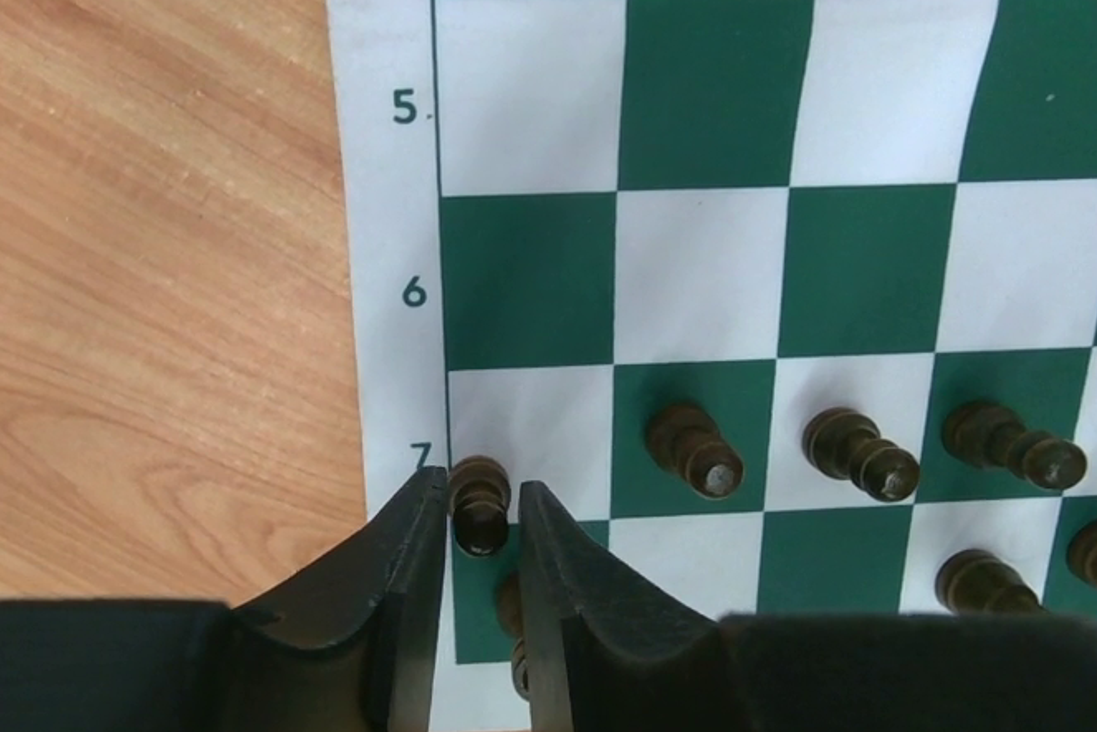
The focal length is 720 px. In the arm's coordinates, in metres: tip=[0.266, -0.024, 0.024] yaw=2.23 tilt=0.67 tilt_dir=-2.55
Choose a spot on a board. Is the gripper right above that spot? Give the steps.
Board: at (775, 209)
Where the gripper would land: (478, 492)
Gap right in the image ~ 0.062 m
Gap up in the image ~ 0.059 m
Image right, in the arm's axes = (cos(yaw), sin(yaw)) = (cos(2.23), sin(2.23)) = (-0.612, 0.790)
Image up, in the arm's axes = (-sin(yaw), cos(yaw)) = (-0.790, -0.612)
Move = gap right * image right + gap up * image up = 0.062 * (-0.612, 0.790) + 0.059 * (-0.790, -0.612) = (-0.085, 0.013) m
Goal = tip + move = (0.266, -0.024) + (-0.085, 0.013) = (0.181, -0.011) m
Distance to move = sqrt((-0.085)**2 + 0.013**2) = 0.086 m
Lined up (within 0.02 m)? 0.086 >= 0.02, so no
